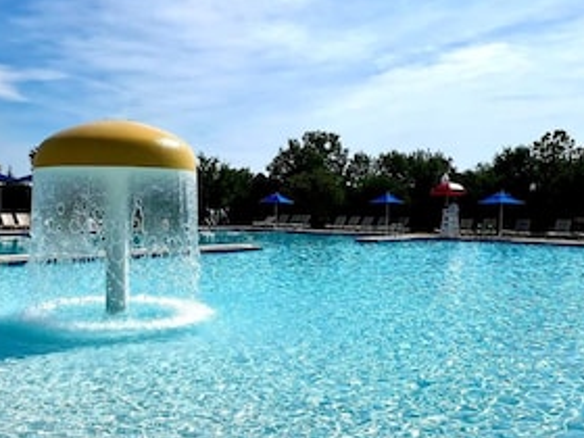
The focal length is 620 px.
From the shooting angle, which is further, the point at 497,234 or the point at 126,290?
the point at 497,234

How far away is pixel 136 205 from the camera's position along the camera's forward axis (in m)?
11.0

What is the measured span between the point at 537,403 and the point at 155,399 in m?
4.42

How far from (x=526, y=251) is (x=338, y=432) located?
933 inches

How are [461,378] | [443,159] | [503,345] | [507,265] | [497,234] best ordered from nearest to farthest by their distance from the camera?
[461,378] < [503,345] < [507,265] < [497,234] < [443,159]

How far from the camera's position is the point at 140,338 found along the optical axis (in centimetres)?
963

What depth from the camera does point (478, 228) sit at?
38690 millimetres

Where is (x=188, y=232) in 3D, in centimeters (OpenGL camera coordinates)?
(-199, -27, -1158)

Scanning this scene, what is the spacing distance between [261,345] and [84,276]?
8.45 metres

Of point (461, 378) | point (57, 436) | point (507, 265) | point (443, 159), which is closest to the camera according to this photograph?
point (57, 436)

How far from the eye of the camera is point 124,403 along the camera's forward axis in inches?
266

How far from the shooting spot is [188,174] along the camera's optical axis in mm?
11102

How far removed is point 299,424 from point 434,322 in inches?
233

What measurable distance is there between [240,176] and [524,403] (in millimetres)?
38078

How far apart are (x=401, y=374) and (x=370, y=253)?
17.7 m

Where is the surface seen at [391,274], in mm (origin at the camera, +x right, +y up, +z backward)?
(2867, -1686, -18946)

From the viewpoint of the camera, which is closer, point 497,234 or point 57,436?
point 57,436

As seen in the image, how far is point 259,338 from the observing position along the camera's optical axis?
32.7 ft

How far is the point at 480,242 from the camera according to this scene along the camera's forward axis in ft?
107

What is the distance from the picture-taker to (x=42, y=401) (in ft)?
22.0

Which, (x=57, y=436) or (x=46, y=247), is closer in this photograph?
(x=57, y=436)

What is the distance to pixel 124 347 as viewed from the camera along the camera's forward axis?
910cm

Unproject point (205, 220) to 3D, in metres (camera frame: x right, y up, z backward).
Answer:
(-5.82, -0.12, -40.41)
